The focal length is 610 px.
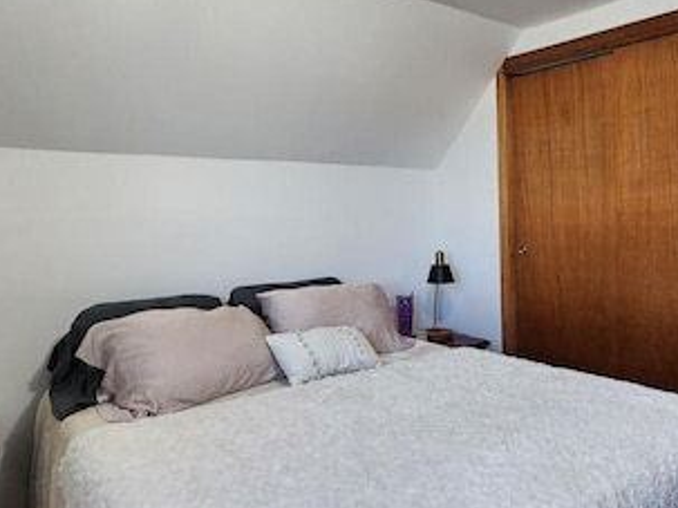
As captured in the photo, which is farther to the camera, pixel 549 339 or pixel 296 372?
pixel 549 339

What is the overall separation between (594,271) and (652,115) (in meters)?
0.86

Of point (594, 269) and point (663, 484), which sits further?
point (594, 269)

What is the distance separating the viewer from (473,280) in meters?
3.73

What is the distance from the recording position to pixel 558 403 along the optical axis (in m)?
1.91

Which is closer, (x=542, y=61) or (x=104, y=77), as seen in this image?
(x=104, y=77)

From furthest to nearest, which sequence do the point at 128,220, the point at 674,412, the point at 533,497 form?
the point at 128,220 → the point at 674,412 → the point at 533,497

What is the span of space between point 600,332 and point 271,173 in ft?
6.39

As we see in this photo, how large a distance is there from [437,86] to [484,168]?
60 centimetres

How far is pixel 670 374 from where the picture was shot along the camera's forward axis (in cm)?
271

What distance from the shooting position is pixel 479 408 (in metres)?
1.96

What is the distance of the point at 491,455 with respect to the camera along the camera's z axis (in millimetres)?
1583

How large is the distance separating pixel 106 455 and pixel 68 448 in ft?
0.78

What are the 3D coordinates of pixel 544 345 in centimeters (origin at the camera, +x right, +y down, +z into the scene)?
(119, 52, 335)

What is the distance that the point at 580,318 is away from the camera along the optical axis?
10.3 feet

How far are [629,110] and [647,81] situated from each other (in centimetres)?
16

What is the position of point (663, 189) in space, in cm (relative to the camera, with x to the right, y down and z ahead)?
(156, -31, 267)

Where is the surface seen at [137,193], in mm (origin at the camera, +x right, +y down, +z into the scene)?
(-894, -289, 3021)

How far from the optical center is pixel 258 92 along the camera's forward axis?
298 cm

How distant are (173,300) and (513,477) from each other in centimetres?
189

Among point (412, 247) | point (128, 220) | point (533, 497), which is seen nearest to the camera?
point (533, 497)

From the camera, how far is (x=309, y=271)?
11.4 ft

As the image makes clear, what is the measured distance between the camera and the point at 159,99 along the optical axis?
2.82 metres
